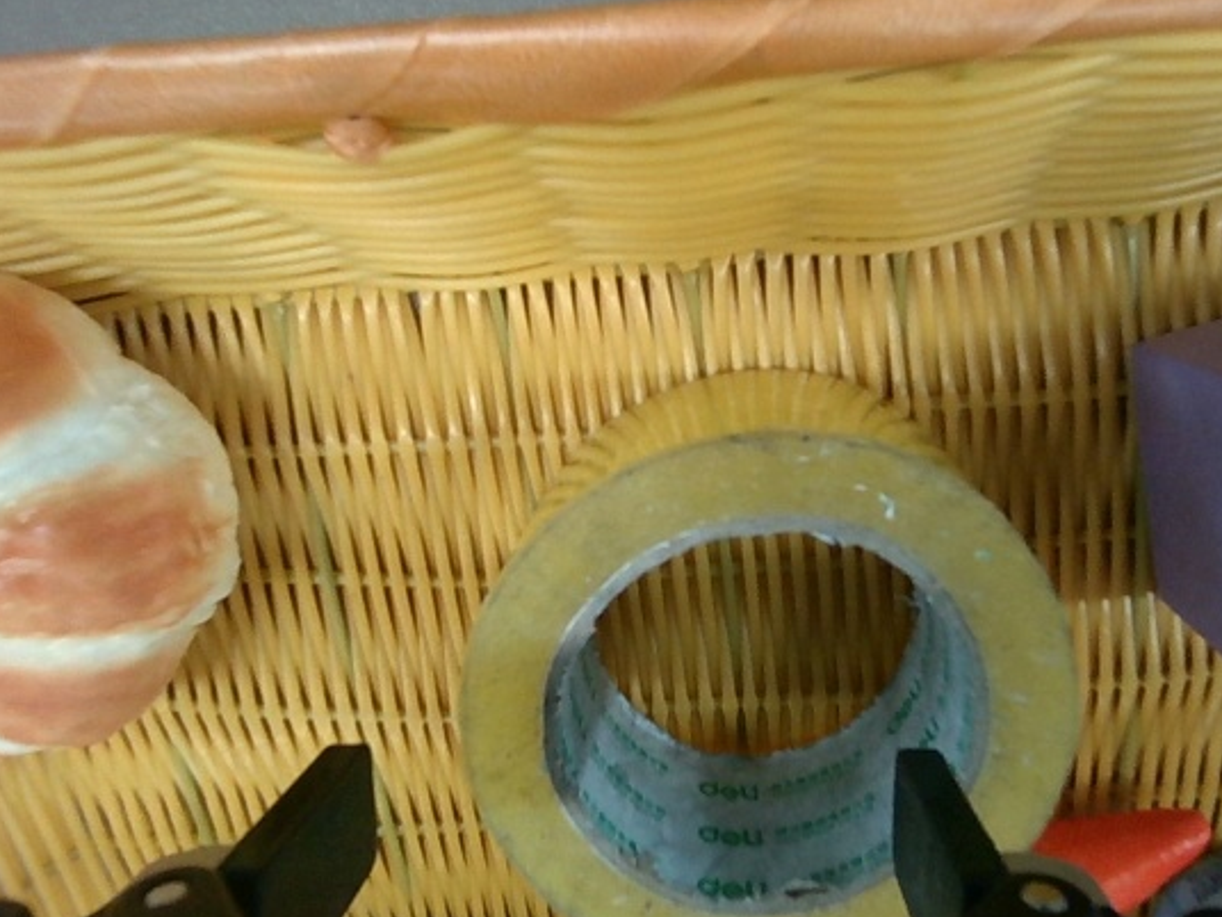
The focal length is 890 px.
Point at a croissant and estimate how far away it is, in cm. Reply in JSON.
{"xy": [92, 477], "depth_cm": 15.2}
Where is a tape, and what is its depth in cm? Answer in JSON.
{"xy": [714, 865], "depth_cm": 18.1}
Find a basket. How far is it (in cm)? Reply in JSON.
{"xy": [411, 252], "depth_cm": 16.9}
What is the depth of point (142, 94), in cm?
11.8
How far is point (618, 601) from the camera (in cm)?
20.4
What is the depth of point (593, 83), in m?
0.119
